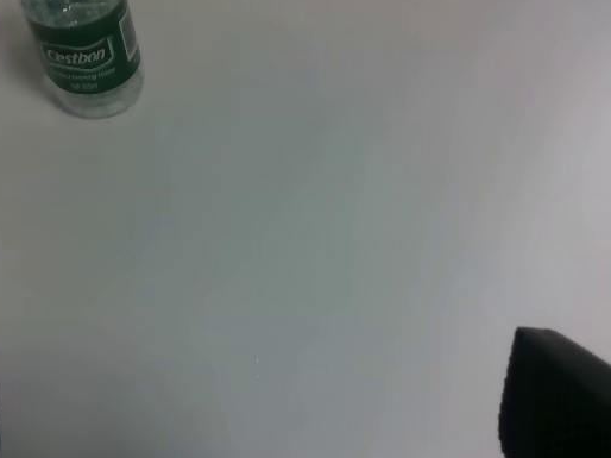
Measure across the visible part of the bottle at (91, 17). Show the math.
Real size ≈ 5.3 cm
Endpoints: (32, 32), (129, 9)
Size in the image = √((129 − 32)² + (32 − 9)²) = 100 px
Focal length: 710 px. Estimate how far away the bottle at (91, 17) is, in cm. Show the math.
Depth = focal length × real size / size in the image = 710 × 5.3 / 100 = 37.6 cm
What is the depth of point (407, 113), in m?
0.44
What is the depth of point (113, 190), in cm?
41.9
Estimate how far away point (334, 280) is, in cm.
37.4
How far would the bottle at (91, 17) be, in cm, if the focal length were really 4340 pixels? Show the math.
Depth = focal length × real size / size in the image = 4340 × 5.3 / 100 = 230.0 cm
